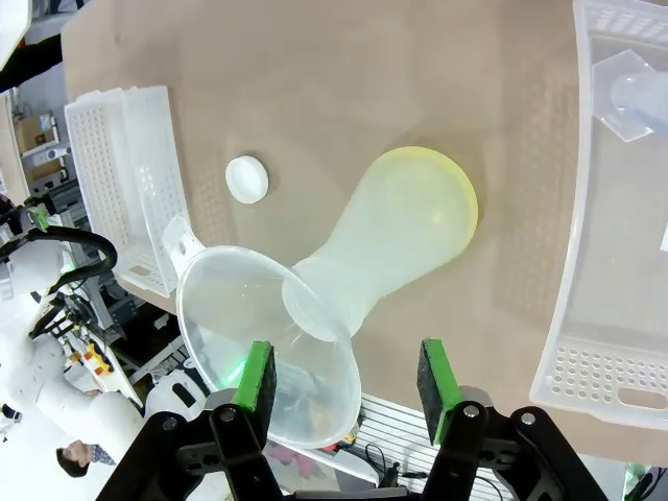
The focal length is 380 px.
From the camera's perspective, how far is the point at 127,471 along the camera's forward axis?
0.072 m

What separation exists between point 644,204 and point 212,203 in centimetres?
46.9

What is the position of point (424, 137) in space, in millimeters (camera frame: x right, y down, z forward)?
(72, -99, 294)

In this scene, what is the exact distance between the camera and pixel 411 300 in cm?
37.4

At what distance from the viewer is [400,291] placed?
14.79 inches

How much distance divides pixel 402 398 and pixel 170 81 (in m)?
0.498

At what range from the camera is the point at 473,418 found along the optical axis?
9.2 centimetres

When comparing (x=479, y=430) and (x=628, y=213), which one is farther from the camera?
(x=628, y=213)

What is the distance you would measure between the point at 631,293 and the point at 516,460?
0.261 meters

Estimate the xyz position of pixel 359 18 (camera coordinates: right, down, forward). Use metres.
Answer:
(0.019, -0.200, 0.270)

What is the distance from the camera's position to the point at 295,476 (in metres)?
0.945

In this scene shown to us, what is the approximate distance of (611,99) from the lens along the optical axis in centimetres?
20.3

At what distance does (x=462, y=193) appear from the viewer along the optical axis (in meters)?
0.288

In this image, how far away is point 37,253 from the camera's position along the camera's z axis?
0.453 metres

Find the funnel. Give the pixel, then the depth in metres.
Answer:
(241,303), 0.174 metres

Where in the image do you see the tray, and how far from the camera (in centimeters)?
(611, 314), 26.8 centimeters

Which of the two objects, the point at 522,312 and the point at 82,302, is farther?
the point at 82,302

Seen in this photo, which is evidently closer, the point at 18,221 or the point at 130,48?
the point at 18,221

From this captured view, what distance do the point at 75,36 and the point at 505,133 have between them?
28.23 inches
